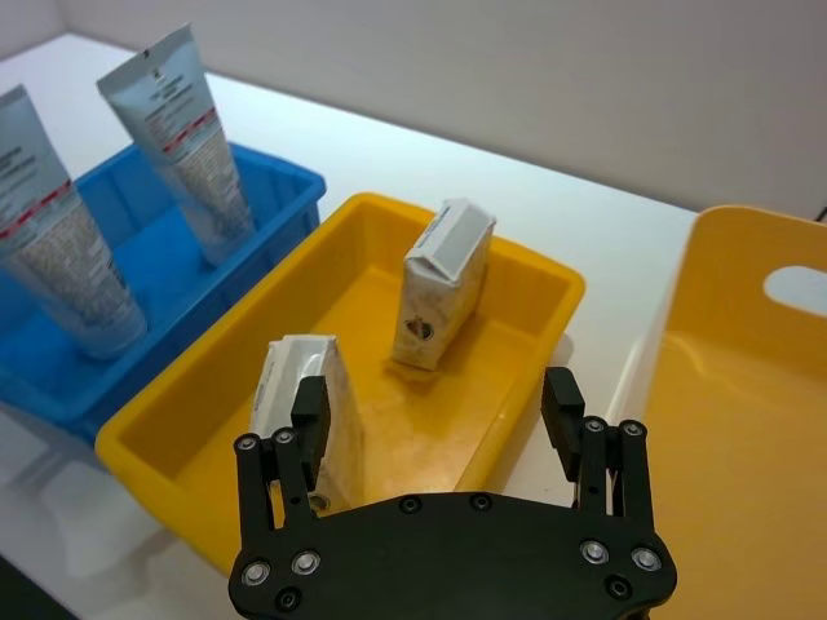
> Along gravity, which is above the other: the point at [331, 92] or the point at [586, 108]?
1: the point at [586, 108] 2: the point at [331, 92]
1
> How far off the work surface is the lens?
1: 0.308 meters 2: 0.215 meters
1
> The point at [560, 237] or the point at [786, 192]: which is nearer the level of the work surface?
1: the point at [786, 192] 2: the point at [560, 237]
2
